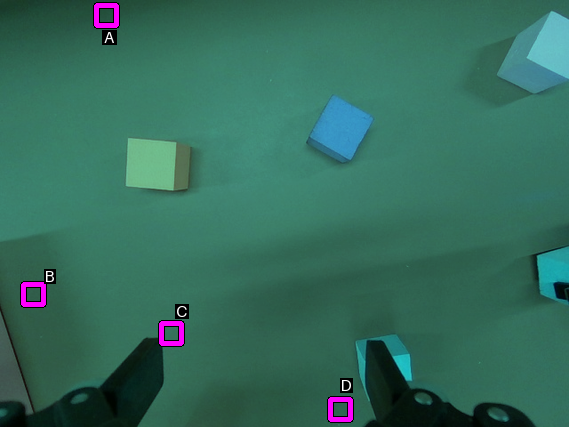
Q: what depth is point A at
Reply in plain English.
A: The depth is 0.462 m.
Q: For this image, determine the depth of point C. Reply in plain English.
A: 0.505 m.
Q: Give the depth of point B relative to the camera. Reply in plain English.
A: I'd say 0.498 m.
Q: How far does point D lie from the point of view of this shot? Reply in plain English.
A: Estimated at 0.518 m.
